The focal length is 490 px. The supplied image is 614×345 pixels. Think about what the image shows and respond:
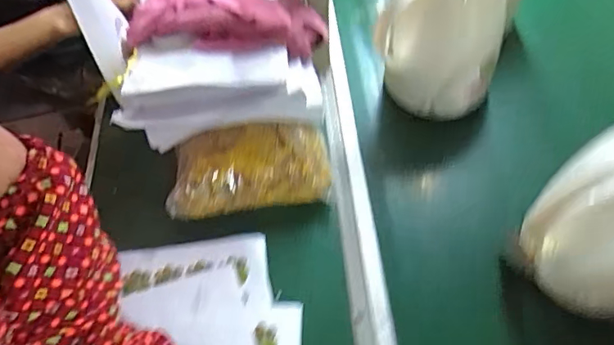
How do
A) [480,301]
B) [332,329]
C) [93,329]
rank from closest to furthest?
[93,329], [332,329], [480,301]

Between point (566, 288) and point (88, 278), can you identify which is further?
point (566, 288)

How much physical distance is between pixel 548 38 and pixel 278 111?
1.364 ft

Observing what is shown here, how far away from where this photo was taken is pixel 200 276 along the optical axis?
563 millimetres

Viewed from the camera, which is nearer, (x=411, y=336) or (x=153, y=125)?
(x=153, y=125)

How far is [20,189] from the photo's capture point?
306mm

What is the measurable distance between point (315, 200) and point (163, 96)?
0.210m

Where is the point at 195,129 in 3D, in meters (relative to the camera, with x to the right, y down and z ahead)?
(-0.125, -0.048, 0.553)

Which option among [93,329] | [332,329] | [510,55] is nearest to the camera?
[93,329]

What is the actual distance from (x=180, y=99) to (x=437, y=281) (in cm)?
38.5

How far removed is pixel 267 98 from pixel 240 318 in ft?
0.789

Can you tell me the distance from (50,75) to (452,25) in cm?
71.7

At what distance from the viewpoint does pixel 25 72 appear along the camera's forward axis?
35.05 inches

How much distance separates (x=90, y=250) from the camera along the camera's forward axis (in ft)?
1.160

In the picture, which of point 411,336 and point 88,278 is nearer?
point 88,278

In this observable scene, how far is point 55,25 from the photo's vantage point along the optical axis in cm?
69.8

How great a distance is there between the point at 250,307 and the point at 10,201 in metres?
0.298

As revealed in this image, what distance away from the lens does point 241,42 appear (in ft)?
1.850

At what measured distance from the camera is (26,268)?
1.013 feet

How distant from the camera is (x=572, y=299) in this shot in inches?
20.01

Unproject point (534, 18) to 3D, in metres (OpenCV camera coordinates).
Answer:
(0.317, -0.215, 0.689)

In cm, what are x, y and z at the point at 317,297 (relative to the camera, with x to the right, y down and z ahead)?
(1.1, 14.0, 55.3)

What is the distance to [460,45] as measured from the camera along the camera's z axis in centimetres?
59.9
